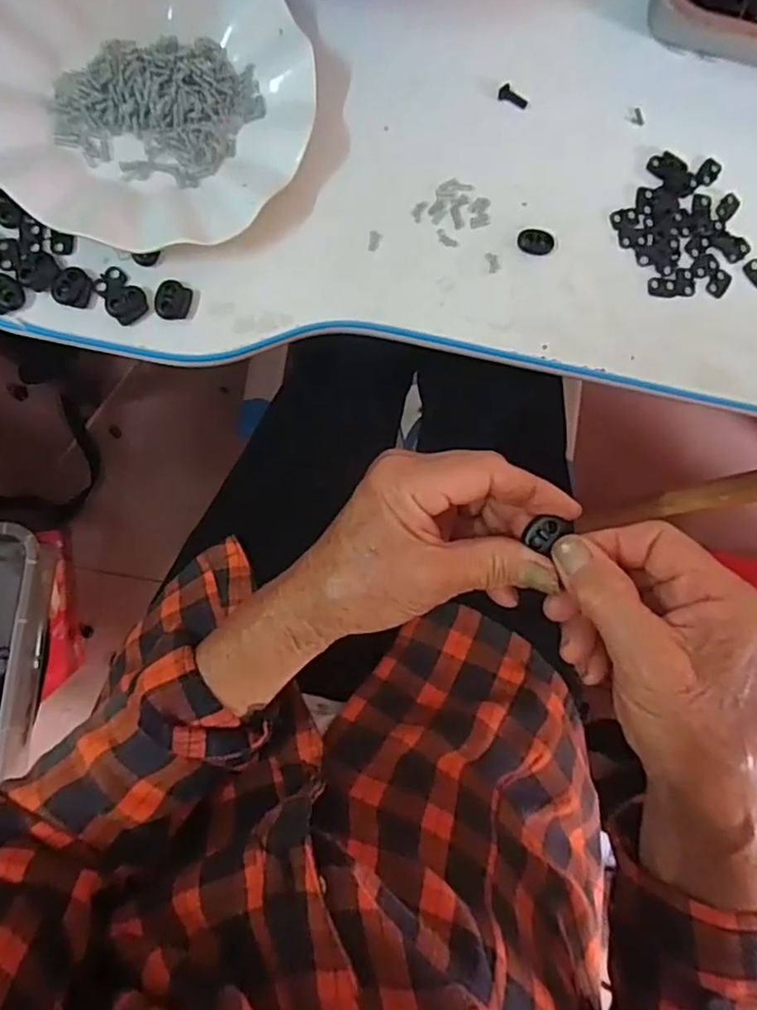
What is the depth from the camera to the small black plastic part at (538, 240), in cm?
37.5
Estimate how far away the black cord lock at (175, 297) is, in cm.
34.2
